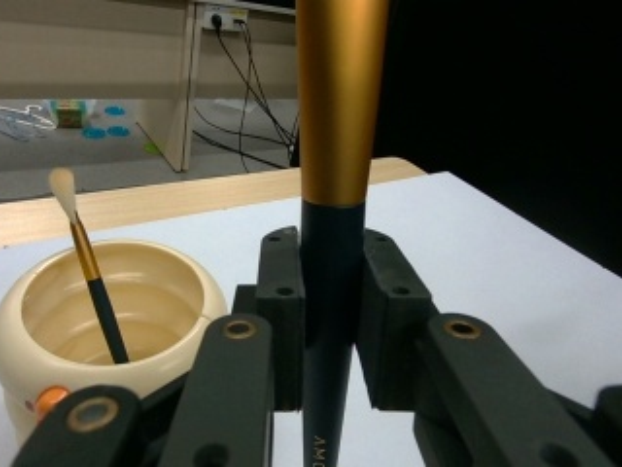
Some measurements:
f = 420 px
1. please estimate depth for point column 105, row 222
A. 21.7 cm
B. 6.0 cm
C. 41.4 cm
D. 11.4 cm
C
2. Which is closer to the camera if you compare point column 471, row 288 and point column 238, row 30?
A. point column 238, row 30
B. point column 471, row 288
B
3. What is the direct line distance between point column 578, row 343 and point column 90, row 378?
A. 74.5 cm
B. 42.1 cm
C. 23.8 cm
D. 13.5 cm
B
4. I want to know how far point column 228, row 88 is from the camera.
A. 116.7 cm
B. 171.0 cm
B
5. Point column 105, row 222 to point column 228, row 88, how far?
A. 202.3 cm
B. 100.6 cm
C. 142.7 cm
C
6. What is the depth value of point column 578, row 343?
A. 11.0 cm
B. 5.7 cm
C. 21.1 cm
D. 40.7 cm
D
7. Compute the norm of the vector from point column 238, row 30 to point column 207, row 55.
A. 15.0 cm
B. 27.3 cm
A
